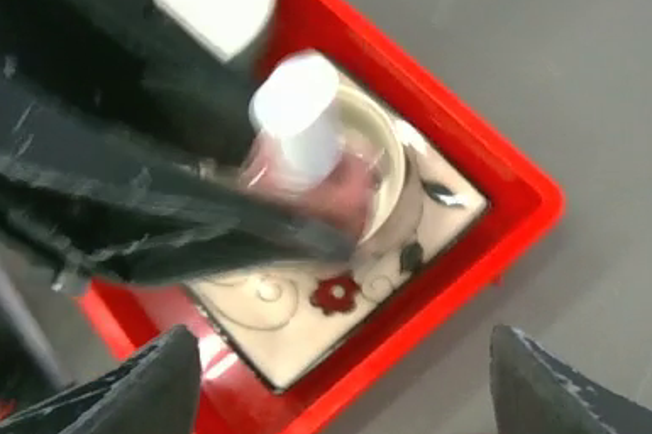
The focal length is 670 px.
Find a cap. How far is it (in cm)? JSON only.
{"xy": [292, 107], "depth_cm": 15.0}
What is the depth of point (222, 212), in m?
0.18
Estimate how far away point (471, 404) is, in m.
0.47
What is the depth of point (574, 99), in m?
0.56
